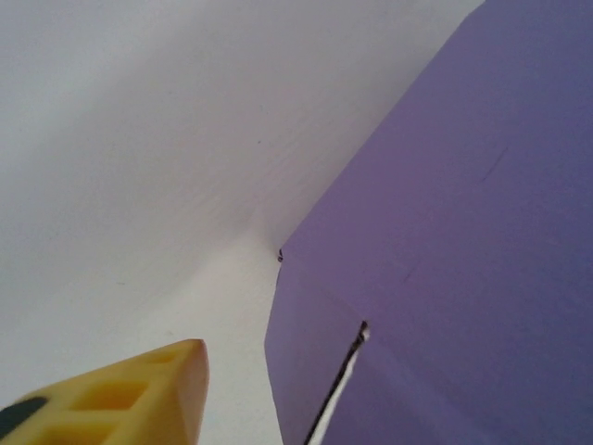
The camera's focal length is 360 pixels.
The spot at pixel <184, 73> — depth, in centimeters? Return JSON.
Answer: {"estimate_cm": 19.7}
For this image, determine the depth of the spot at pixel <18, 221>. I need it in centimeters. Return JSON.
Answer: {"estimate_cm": 18.9}
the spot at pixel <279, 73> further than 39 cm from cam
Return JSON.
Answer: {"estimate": false}
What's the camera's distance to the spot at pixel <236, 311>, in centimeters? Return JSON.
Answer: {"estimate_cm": 19.7}
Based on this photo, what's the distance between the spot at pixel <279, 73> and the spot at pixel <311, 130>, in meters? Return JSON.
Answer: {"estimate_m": 0.036}
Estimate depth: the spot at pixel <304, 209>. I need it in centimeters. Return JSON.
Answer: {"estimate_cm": 20.1}
